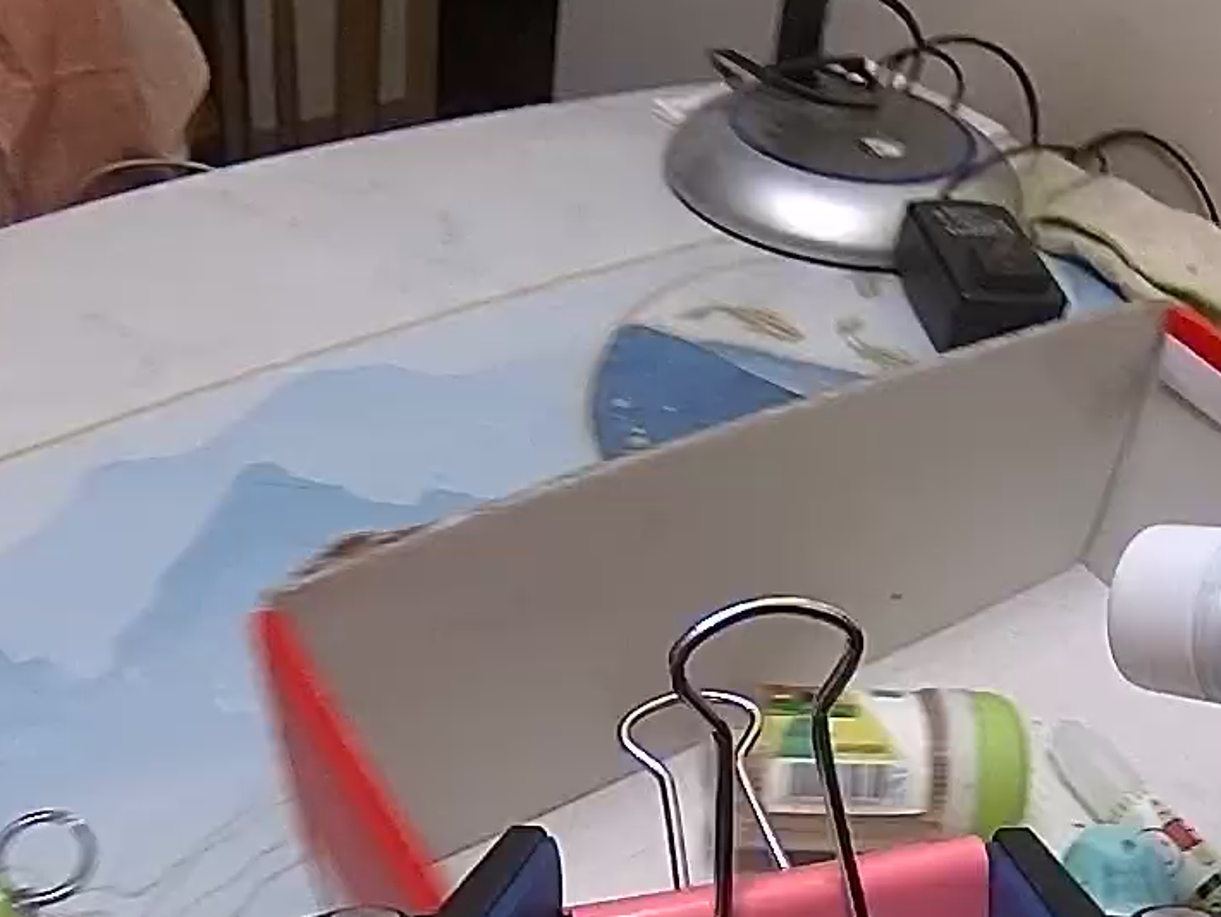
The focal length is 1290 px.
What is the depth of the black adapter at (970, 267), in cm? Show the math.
Real span ≈ 6.1 cm
Edge pixels: (906, 298), (1032, 239)
Apparent span = √((1032 − 906)² + (298 − 239)²) = 139 px
Depth = focal length × real span ÷ apparent span = 1290 × 6.1 ÷ 139 = 56.6 cm
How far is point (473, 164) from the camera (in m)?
0.613
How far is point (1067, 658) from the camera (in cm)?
41.2
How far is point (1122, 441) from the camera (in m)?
0.409
